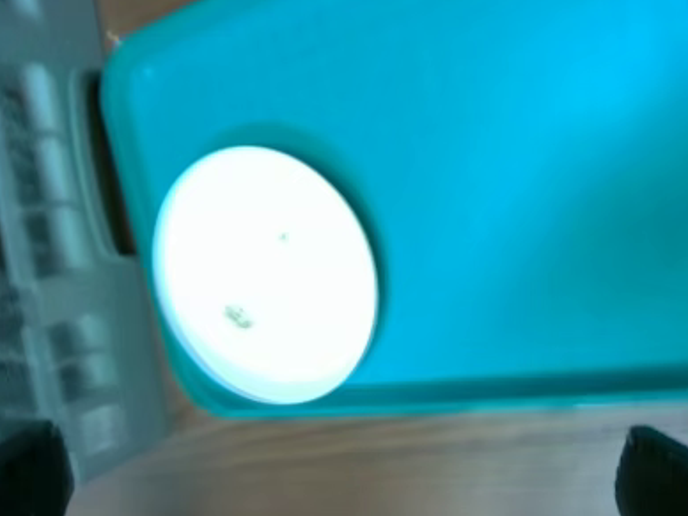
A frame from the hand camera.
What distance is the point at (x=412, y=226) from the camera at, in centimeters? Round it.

37 cm

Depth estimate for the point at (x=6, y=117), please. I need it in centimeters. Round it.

39 cm

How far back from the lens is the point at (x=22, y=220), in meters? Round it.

0.40 m

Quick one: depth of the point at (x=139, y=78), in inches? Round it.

17 in

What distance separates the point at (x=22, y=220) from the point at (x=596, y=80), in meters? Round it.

0.38 m

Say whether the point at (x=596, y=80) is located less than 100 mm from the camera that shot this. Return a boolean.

false

